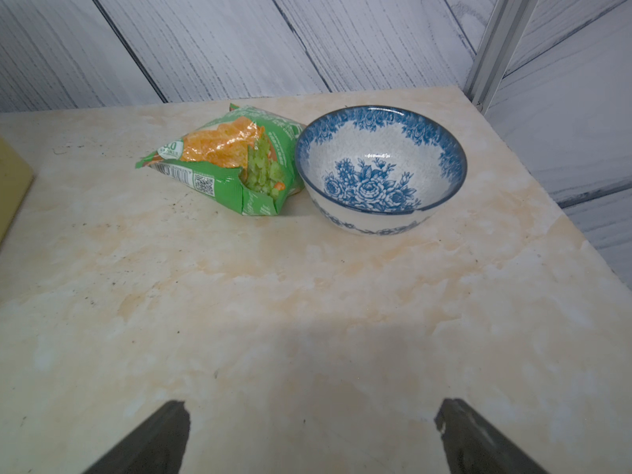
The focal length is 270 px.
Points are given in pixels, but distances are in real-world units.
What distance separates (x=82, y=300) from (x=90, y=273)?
0.021 m

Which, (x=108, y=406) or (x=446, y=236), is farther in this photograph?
(x=446, y=236)

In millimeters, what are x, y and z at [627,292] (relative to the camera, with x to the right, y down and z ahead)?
(218, 36, 184)

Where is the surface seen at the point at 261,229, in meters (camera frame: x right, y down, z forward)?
(-0.045, -0.005, 0.218)

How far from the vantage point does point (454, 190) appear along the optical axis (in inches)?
6.49

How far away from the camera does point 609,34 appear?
0.814ft

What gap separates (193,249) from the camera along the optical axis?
20.7 cm

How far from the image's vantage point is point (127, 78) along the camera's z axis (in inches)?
13.50

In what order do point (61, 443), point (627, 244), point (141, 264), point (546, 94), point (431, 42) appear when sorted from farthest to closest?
1. point (431, 42)
2. point (546, 94)
3. point (627, 244)
4. point (141, 264)
5. point (61, 443)

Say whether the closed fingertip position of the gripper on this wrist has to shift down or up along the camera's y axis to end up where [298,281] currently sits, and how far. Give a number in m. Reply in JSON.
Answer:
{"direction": "up", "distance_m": 0.025}

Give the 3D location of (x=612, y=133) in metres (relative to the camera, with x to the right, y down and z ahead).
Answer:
(0.269, -0.087, 0.246)

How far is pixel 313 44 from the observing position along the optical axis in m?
0.338

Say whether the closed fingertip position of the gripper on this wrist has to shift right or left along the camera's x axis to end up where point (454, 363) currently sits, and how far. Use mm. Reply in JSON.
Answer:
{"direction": "right", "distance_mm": 83}

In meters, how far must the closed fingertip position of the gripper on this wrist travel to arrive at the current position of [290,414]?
0.061

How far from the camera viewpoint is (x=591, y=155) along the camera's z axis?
0.861 ft

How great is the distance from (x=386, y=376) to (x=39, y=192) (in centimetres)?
33.5

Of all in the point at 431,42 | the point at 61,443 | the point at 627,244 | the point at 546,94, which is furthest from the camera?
the point at 431,42

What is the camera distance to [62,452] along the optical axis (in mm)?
131

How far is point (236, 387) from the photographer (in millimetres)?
148

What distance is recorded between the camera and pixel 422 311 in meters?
0.175

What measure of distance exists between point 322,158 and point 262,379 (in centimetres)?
15.9

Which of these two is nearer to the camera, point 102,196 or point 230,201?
point 230,201

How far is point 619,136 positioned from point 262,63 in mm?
372

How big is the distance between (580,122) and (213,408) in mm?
396

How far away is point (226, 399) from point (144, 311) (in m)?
0.083

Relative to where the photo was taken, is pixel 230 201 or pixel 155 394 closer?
pixel 155 394

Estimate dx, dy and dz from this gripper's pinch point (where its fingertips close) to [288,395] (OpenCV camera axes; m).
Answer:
(-0.016, 0.028, 0.054)
